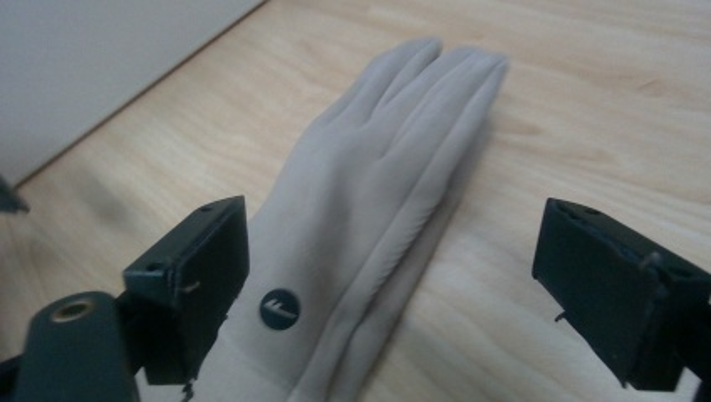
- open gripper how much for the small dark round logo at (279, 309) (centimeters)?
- It measures about 1.5 centimeters.
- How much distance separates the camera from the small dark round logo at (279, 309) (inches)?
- 5.6 inches from the camera.
